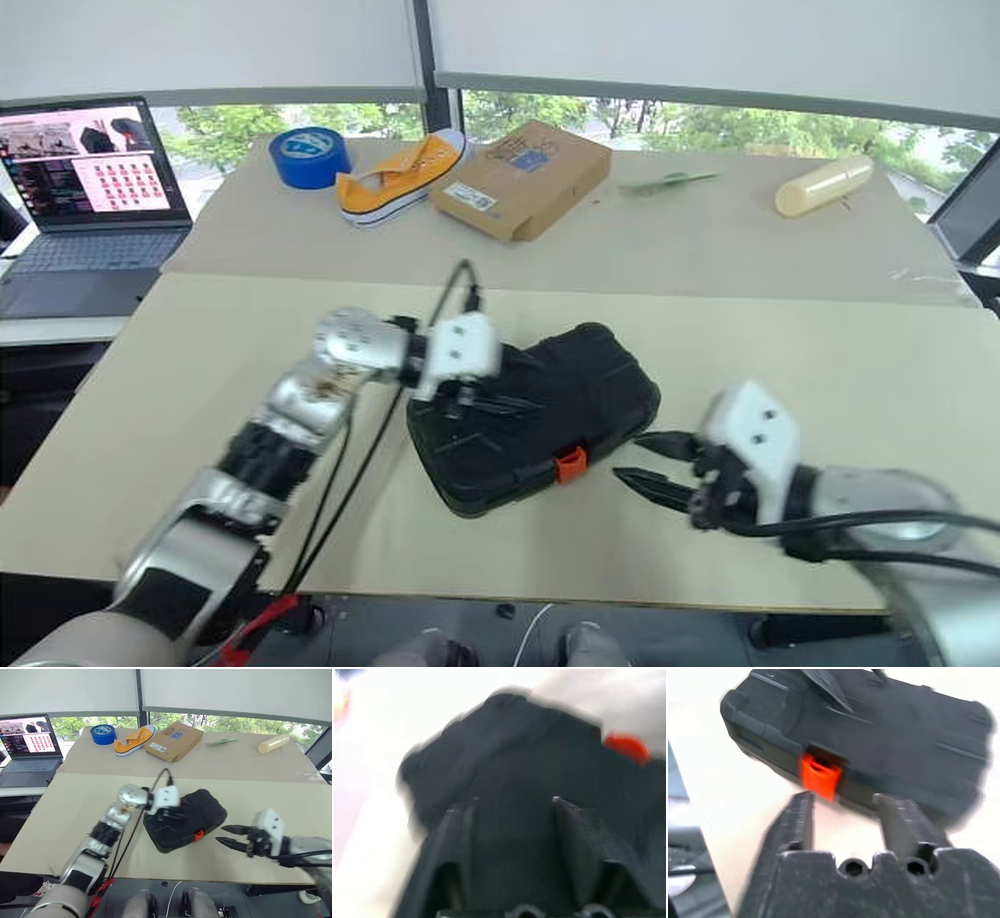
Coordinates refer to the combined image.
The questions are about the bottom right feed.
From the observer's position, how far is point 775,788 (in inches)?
8.20

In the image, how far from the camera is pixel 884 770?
12.2cm

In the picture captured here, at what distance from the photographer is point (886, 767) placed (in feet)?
0.40

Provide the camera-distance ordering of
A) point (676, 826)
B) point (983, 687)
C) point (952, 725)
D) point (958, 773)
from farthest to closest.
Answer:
point (676, 826)
point (983, 687)
point (952, 725)
point (958, 773)

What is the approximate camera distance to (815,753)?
14.6 centimetres

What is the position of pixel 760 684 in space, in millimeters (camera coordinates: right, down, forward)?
(-58, -87, 163)

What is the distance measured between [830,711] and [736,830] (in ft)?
0.44

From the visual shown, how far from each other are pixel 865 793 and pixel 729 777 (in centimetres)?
15.3

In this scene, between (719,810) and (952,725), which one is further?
(719,810)

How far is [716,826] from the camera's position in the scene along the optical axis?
0.19 meters

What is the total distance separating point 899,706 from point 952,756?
0.05 metres

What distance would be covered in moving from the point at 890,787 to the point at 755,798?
0.14m

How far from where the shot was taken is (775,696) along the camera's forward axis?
160 millimetres

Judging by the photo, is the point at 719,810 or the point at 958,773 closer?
the point at 958,773

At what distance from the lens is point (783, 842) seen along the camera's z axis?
0.07 metres

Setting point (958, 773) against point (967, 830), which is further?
point (967, 830)

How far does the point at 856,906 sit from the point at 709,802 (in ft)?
0.66

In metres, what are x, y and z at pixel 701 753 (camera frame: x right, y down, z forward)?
(-0.148, -0.045, 0.230)

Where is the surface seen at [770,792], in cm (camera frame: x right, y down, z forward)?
(-6.2, -0.1, 20.6)

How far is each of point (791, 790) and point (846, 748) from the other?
3.79 inches

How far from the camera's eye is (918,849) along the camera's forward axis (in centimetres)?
6.7

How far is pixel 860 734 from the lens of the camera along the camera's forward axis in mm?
133

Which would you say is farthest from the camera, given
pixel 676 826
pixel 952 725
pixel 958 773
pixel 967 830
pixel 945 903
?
pixel 676 826
